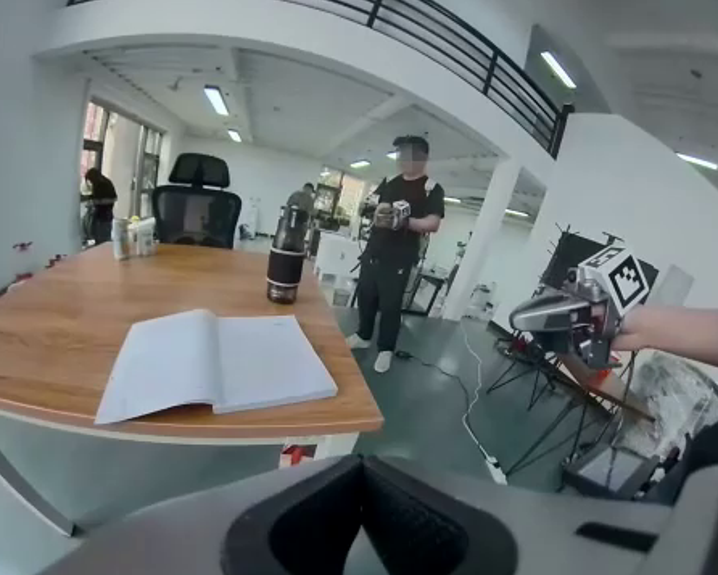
Question: Depth to the dark bottle at 287,268, please. Give it in feet.
Answer: 2.0 ft

Question: Please give distance of the point at 462,144 from the dark bottle at 287,268. Give it in feet.
Answer: 13.5 ft

Question: The point at 559,456 from the point at 165,282, distance, in feet?
Answer: 8.1 ft

